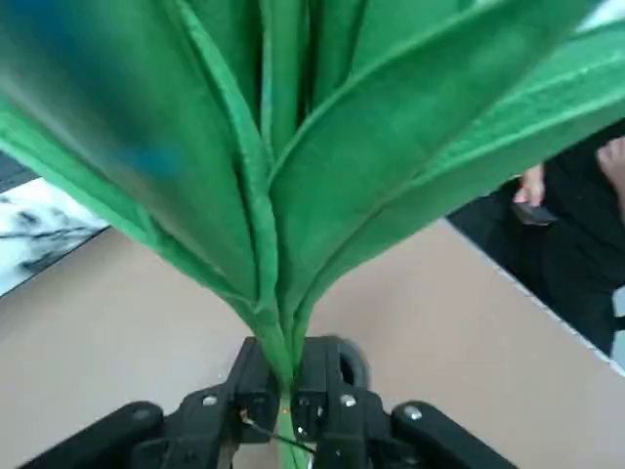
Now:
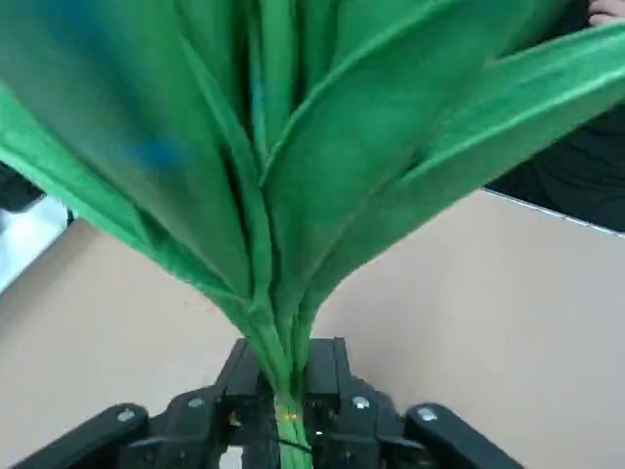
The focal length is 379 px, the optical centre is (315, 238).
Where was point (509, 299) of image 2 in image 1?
[462, 335]
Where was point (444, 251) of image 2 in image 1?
[434, 286]
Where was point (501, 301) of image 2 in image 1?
[456, 334]
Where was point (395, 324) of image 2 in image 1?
[381, 322]
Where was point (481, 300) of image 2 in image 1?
[444, 329]
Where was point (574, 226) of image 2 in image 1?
[534, 303]
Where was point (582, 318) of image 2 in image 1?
[505, 366]
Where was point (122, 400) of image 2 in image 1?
[202, 303]
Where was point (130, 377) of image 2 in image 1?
[209, 292]
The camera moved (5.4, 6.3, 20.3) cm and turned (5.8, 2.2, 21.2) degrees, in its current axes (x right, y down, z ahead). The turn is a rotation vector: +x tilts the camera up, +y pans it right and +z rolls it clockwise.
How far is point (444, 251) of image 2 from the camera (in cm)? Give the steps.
In image 1: (434, 286)
Lens distortion: small
With the camera's turn undone = (434, 286) rotated by (-5.8, -2.2, -21.2) degrees = (436, 280)
Parallax in y = 280 - 251 = 29 px
Pixels from centre = 280 - 238 = 42 px
Depth = (focal length · move down - pixels from centre · move ahead) / parallax = (379 · 6.3 - 42 · 20.3) / 29 = (2387.7 - 852.6) / 29 = 1535.1 / 29 = 52.9 cm
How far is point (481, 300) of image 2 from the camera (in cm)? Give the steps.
In image 1: (444, 329)
Lens distortion: small
With the camera's turn undone = (444, 329) rotated by (-5.8, -2.2, -21.2) degrees = (462, 317)
Parallax in x = 462 - 481 = -19 px
Pixels from centre = 462 - 315 = 147 px
Depth = (focal length · move right - pixels from centre · move ahead) / parallax = (379 · 5.4 - 147 · 20.3) / (-19) = (2046.6 - 2984.1) / (-19) = -937.5 / (-19) = 49.3 cm
